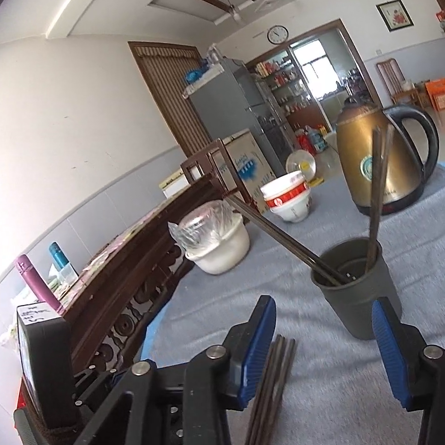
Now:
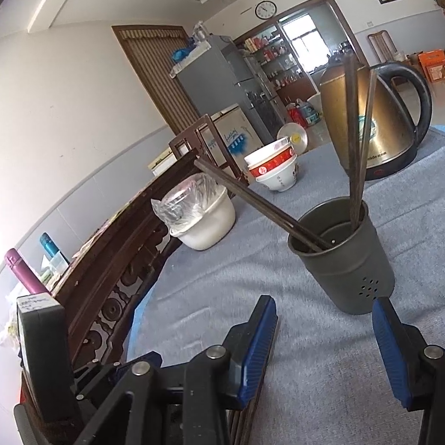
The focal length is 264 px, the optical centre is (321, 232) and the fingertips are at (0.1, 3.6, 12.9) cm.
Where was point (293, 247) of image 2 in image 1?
[314, 280]
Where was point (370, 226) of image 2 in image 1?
[383, 262]
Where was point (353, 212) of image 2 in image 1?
[371, 253]
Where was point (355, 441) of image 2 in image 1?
out of view
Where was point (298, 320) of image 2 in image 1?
[314, 344]
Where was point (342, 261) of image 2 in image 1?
[358, 294]
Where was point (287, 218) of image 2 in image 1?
[310, 254]
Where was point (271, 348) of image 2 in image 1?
[288, 366]
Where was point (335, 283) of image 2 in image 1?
[349, 312]
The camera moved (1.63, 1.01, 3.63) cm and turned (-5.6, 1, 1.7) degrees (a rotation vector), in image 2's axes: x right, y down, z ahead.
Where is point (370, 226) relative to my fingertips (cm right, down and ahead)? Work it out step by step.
Match in image 1: (383, 262)
Lens distortion: too large to triangulate
Estimated depth ≈ 22.9 cm
Right of the camera = (x − centre x) × depth ÷ focal length = (370 − 321) × 22.9 ÷ 264 = 4.3 cm
Down from the camera = (y − centre y) × depth ÷ focal length = (226 − 232) × 22.9 ÷ 264 = -0.5 cm
From the fingertips = (right, down, depth) − fingertips = (4.3, -0.5, 22.9) − (0.1, 3.6, 12.9) = (4.2, -4.1, 10.0) cm
If I closed now, would that point be between the fingertips? no
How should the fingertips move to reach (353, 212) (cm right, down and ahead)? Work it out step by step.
Match in image 1: (371, 253)
Lens distortion: small
Without the rotation = (371, 253) rotated by (5.6, -1, -1.7) degrees = (366, 226)
Parallax in y = 226 − 212 = 14 px
Pixels from centre = 226 − 232 = -6 px
Depth = (focal length × move down − pixels from centre × move ahead) ÷ parallax = (264 × 1.01 − (-6) × 3.63) ÷ 14 = (266.64 − (-21.78)) ÷ 14 = 288.42 ÷ 14 = 20.6 cm
Right of the camera = (x − centre x) × depth ÷ focal length = (353 − 321) × 20.6 ÷ 264 = 2.5 cm
Down from the camera = (y − centre y) × depth ÷ focal length = (212 − 232) × 20.6 ÷ 264 = -1.6 cm
From the fingertips = (right, down, depth) − fingertips = (2.5, -1.6, 20.6) − (0.1, 3.6, 12.9) = (2.4, -5.2, 7.7) cm
If I closed now, would that point be between the fingertips? no
